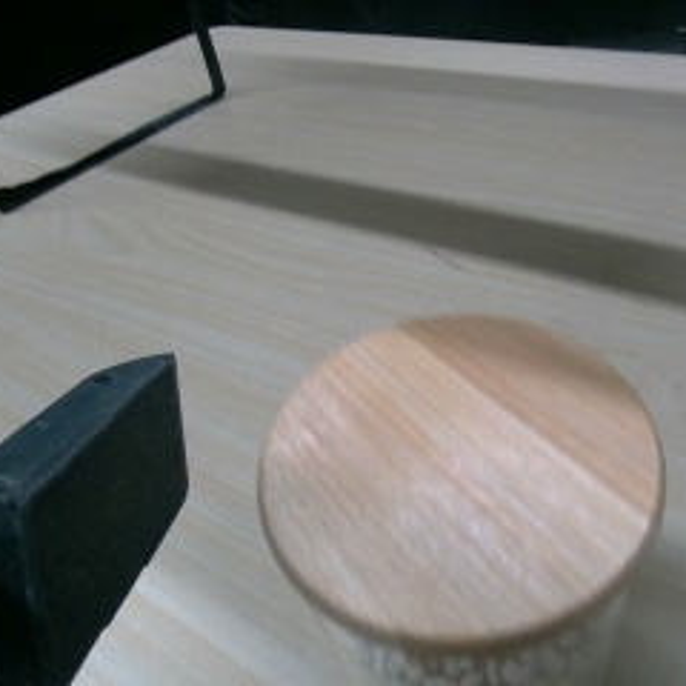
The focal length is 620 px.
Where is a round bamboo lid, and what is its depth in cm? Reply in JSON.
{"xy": [464, 464], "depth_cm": 10.1}
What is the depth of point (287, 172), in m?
0.384
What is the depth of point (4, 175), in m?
0.433
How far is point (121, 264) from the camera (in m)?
0.325
